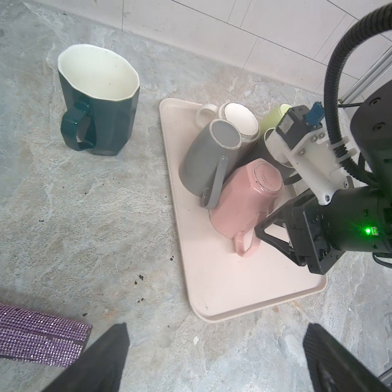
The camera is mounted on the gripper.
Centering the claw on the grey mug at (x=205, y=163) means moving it 0.012 m left and 0.001 m up.
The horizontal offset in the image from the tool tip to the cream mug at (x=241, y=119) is 0.048 m right.
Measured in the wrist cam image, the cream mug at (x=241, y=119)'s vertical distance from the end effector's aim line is 0.049 m up.
